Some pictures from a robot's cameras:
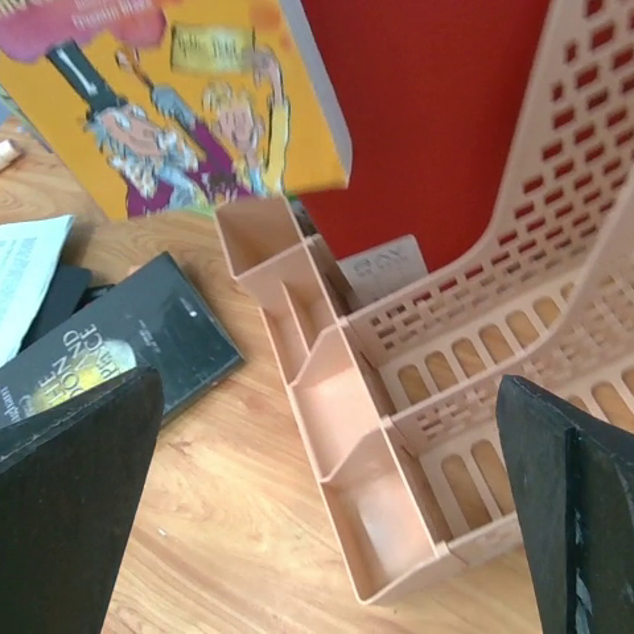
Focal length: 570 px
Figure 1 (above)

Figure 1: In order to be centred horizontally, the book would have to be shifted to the right.
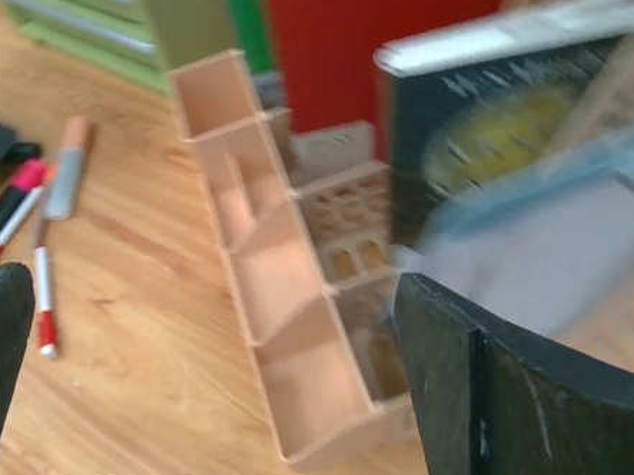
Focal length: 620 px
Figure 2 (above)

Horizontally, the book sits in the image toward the right.
